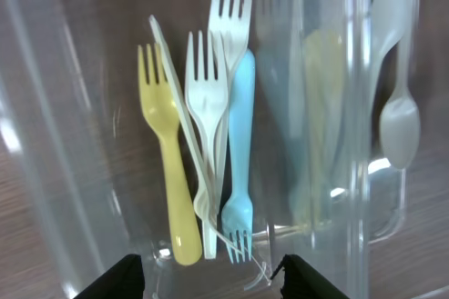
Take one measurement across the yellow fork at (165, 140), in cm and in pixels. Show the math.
Physical size ≈ 15.4 cm
Endpoints: (146, 51), (193, 262)
Apparent size = √((193 − 146)² + (262 − 51)²) = 216 px
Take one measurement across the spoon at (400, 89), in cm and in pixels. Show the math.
Physical size ≈ 10.1 cm
Endpoints: (400, 42), (400, 168)
Apparent size = 168 − 42 = 126 px
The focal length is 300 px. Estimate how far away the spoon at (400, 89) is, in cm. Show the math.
Distance = focal length × physical size / apparent size = 300 × 10.1 / 126 = 24.0 cm
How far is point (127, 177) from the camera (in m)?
0.210
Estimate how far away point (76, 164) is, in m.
0.200
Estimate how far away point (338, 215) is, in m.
0.259
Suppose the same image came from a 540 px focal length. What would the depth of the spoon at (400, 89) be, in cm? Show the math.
Distance = focal length × physical size / apparent size = 540 × 10.1 / 126 = 43.3 cm
